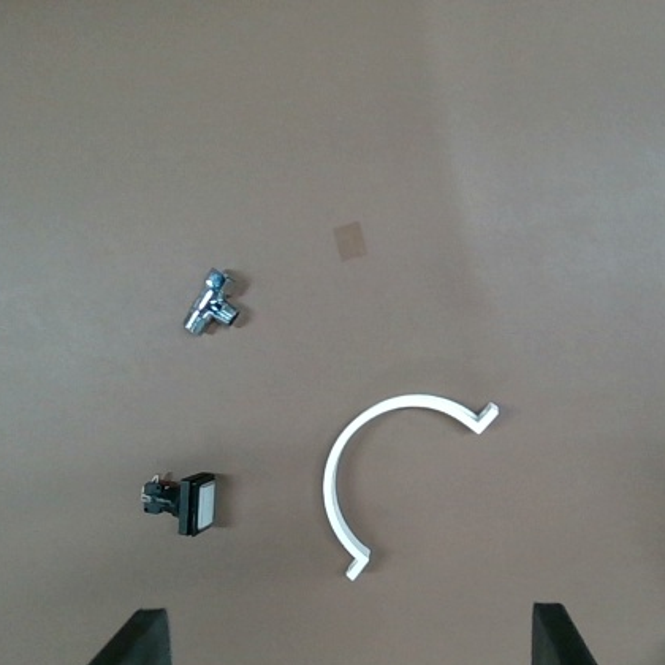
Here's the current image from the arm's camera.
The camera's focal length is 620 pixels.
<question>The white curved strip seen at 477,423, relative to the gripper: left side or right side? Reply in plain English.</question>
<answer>Right, I think.</answer>
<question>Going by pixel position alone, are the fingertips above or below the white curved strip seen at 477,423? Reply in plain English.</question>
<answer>The fingertips appear below the white curved strip seen at 477,423 in the photo.</answer>
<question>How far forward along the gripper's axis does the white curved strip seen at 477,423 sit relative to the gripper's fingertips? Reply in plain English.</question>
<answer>Approx. 0.358 m.</answer>
